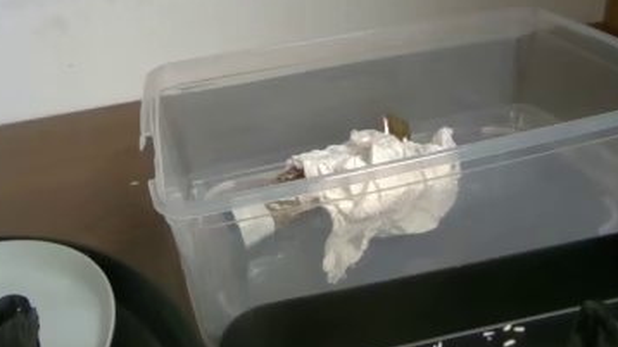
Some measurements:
What's the approach-axis offset to the tub at pixel (582,97) from the fingertips? Report lengths in centimeters.

32.8 cm.

Whether the tub at pixel (582,97) is to the gripper's right. Yes or no?

Yes.

